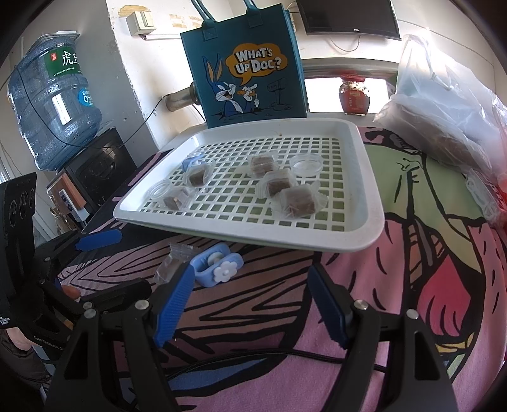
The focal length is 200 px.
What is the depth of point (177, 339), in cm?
12.2
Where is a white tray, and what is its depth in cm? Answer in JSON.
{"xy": [226, 210], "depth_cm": 20.2}
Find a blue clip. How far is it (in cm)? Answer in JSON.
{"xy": [208, 275], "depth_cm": 14.3}
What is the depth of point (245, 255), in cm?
17.0
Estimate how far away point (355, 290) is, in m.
0.120
